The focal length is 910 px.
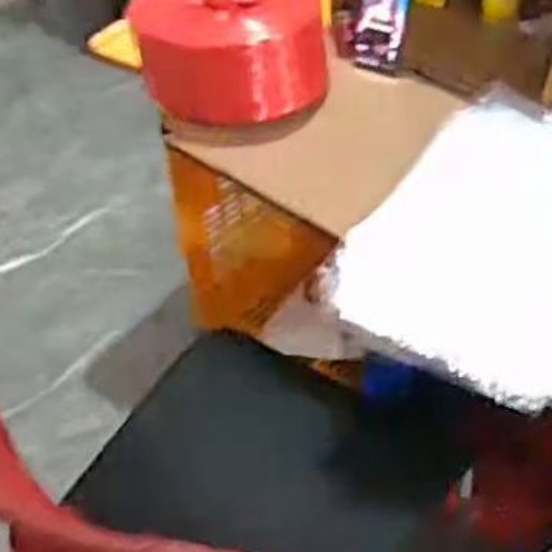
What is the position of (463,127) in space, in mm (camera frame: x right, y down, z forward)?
(248, -197, 1199)

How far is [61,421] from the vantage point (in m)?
1.78

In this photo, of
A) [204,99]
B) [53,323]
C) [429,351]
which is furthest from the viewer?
[53,323]

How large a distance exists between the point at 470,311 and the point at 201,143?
56.2 cm

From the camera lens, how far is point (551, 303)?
3.490 ft

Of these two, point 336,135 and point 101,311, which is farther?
point 101,311

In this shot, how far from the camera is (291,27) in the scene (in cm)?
136.6

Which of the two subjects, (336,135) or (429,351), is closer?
(429,351)

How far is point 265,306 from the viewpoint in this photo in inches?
80.23

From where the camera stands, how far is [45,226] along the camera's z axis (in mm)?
2367

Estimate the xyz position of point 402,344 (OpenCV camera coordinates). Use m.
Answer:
(0.147, 0.079, 1.054)

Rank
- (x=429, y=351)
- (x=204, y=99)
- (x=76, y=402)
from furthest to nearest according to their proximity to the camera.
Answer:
(x=76, y=402) → (x=204, y=99) → (x=429, y=351)

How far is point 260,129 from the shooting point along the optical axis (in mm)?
1443

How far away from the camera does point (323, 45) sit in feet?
4.67

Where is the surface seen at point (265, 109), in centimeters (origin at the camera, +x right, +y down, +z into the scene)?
(-1.5, -25.3, 140.6)

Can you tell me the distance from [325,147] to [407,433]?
1.566ft

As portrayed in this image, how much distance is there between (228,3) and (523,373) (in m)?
0.72

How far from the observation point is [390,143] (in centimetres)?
146.6

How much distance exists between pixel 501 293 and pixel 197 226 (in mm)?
922

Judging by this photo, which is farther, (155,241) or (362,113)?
(155,241)

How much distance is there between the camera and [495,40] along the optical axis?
1550 mm

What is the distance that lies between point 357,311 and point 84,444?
864 mm

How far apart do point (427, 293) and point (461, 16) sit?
671 mm
